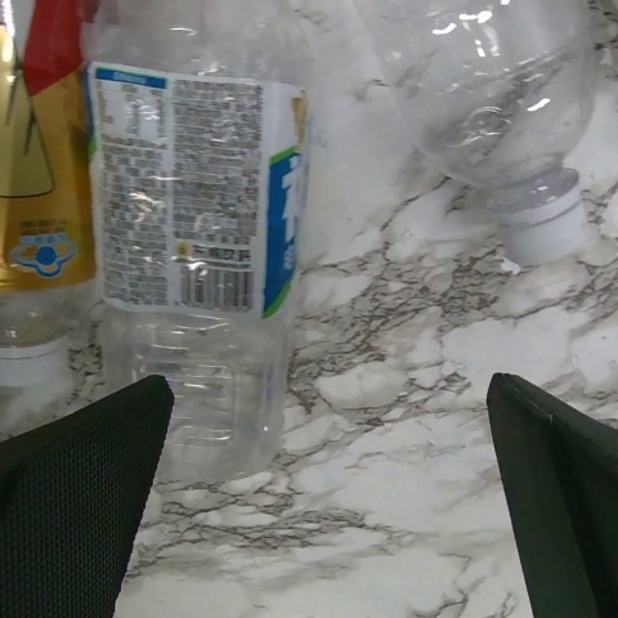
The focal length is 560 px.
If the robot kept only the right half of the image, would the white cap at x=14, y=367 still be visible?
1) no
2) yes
1) no
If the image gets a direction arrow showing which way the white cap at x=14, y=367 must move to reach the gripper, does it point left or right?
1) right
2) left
1) right
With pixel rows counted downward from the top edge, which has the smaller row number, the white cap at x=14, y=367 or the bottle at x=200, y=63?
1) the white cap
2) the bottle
2) the bottle
